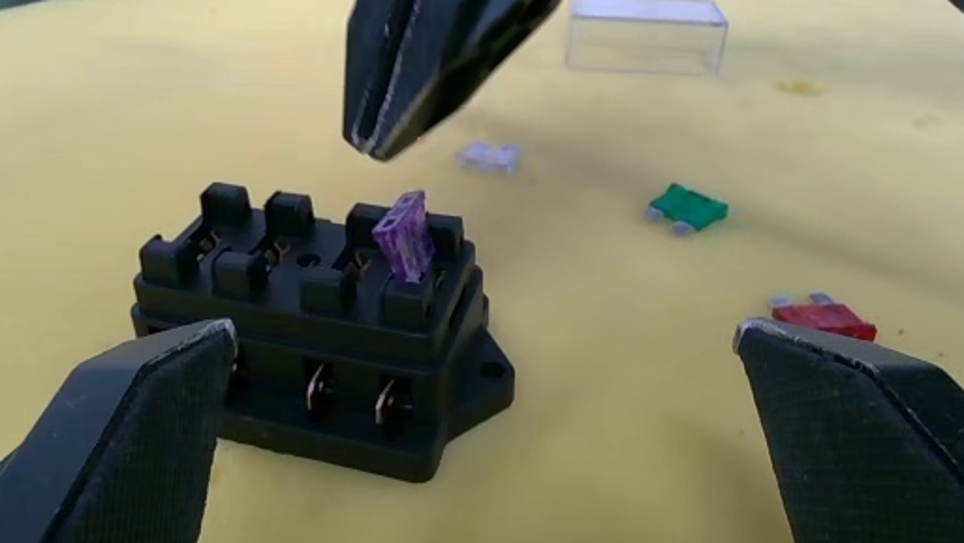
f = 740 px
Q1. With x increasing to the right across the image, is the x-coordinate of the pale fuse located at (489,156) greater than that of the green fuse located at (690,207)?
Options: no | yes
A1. no

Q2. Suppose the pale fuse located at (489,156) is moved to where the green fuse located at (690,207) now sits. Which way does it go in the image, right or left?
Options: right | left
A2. right

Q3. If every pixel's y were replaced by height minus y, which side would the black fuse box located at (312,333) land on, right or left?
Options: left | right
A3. left

